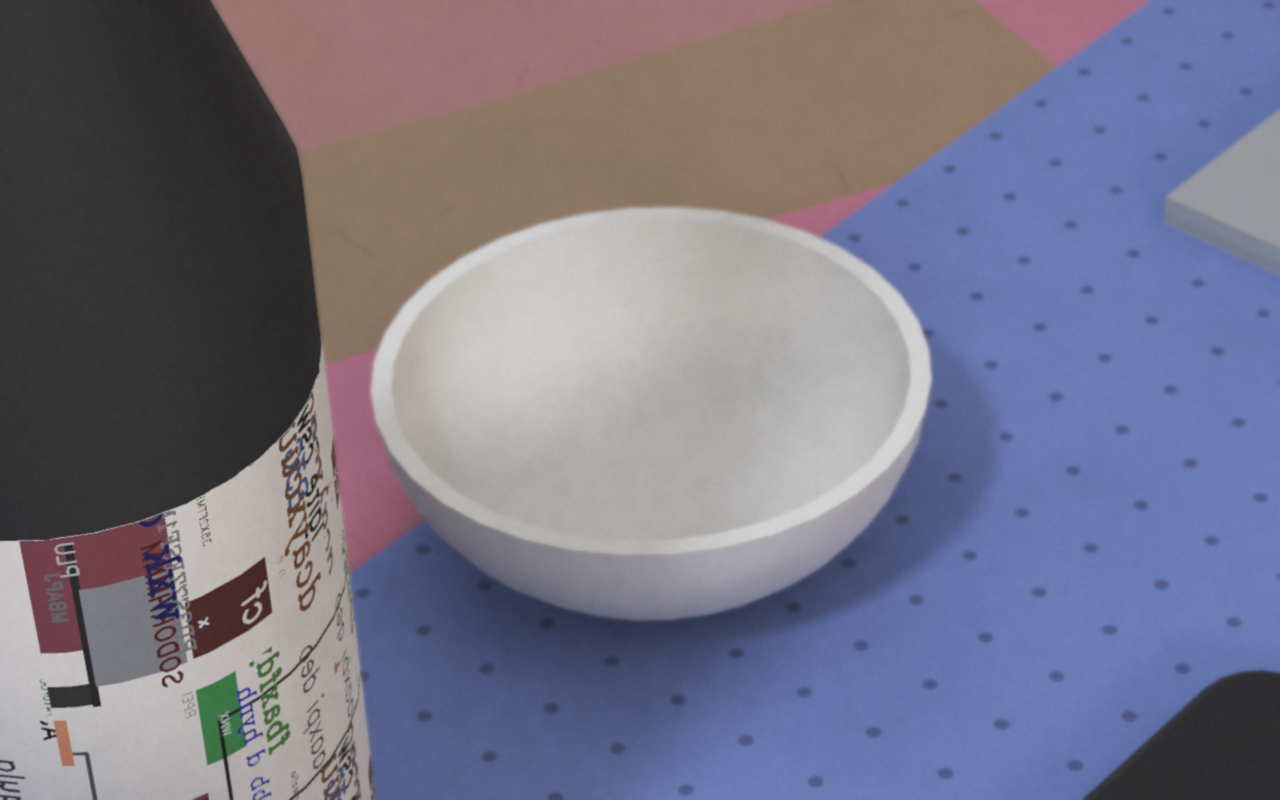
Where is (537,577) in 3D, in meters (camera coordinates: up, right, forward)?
(-0.025, -0.015, 0.510)

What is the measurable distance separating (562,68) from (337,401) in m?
0.10

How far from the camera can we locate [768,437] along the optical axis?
1.835ft

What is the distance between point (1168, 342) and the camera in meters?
0.58

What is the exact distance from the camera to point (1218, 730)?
0.50 meters

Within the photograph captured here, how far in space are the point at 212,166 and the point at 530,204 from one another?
253 millimetres

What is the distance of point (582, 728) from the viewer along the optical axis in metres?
0.52

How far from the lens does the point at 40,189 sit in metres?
0.36

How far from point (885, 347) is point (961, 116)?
0.336 feet

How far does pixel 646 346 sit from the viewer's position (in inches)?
22.37

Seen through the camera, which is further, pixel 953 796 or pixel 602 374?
pixel 602 374

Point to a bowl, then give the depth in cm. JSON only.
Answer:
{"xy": [652, 407], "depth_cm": 56.6}

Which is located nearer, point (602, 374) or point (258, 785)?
point (258, 785)

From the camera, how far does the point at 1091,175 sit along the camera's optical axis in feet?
2.03

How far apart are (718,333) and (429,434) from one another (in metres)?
0.05

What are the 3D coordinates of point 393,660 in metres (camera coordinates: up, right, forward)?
(-0.039, -0.037, 0.529)

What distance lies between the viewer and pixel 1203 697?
0.51 metres

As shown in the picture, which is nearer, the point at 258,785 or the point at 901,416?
the point at 258,785
